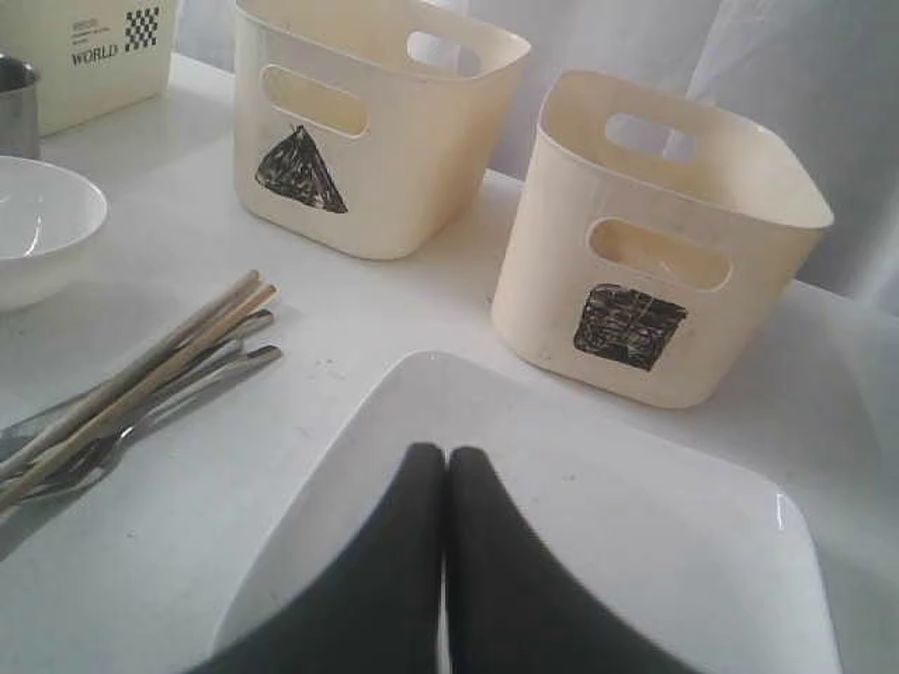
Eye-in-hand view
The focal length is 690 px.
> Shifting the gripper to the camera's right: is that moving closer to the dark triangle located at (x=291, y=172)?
no
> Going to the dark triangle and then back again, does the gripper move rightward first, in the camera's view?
no
